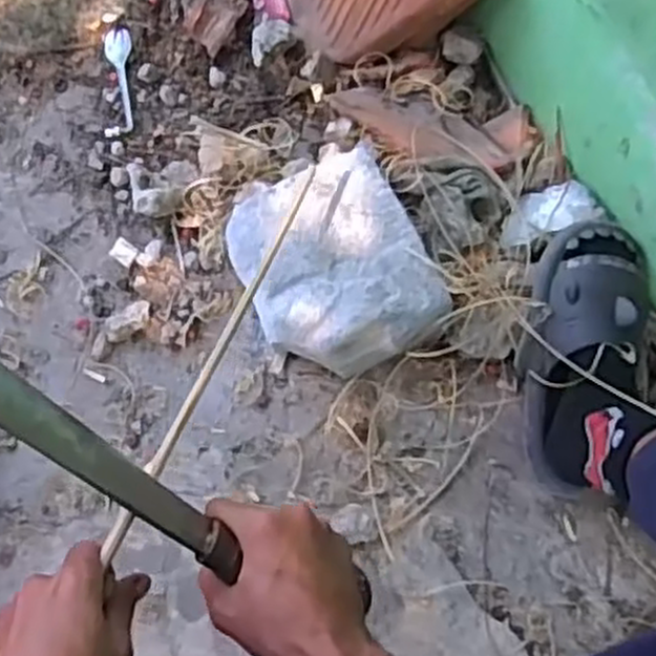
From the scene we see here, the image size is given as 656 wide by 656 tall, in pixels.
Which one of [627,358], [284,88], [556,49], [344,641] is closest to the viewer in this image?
[344,641]

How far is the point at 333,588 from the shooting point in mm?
519

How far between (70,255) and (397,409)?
45.0cm

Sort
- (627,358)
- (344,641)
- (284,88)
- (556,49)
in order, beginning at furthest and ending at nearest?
(284,88) → (556,49) → (627,358) → (344,641)

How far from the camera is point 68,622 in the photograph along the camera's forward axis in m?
0.45

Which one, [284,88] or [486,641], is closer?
[486,641]

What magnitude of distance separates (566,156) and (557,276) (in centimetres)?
18.3

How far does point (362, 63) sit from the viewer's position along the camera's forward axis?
1.08m

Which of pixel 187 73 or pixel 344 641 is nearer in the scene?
pixel 344 641

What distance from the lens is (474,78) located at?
110.5 centimetres

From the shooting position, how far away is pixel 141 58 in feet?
3.64

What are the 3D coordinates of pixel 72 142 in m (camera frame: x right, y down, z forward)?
(-0.343, -0.250, 1.074)

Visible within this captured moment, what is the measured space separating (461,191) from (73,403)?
52.2cm

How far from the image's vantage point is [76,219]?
104.3 centimetres

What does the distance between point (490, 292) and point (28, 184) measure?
1.987ft

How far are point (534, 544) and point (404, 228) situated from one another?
0.37 metres

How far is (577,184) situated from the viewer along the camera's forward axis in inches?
39.02

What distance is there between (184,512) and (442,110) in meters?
0.72

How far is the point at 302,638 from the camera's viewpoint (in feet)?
1.64

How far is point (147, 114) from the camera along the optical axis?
1.08m

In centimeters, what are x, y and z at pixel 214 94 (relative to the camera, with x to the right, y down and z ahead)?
(-15.3, -31.4, 108.3)

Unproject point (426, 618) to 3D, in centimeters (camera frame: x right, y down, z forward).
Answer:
(10.0, 29.9, 88.8)

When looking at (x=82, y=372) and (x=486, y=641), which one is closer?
(x=486, y=641)
